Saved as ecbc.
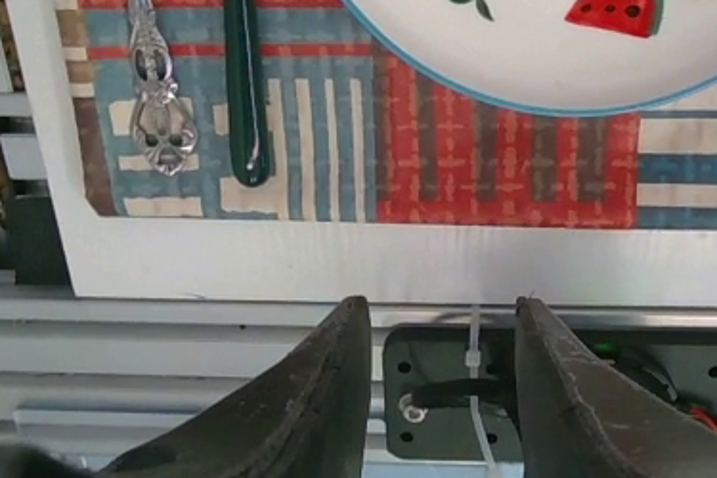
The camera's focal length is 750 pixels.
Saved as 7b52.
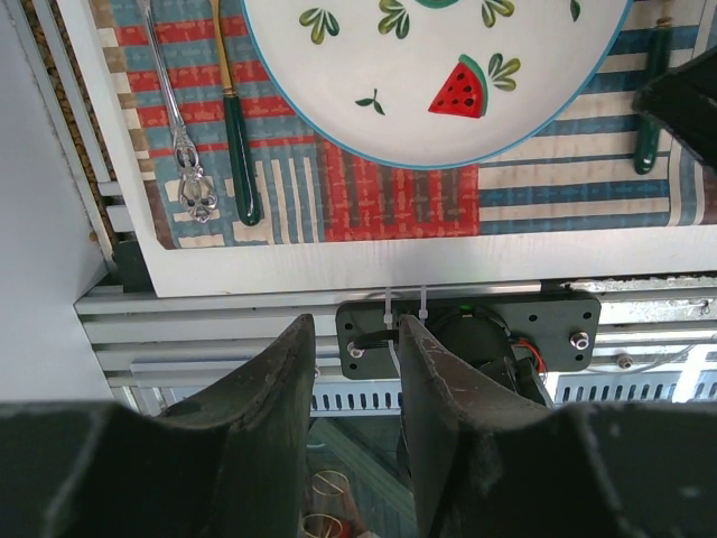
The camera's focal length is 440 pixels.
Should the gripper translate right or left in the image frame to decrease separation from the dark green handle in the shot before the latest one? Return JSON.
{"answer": "left"}
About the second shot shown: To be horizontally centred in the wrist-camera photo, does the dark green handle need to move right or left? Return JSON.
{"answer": "right"}
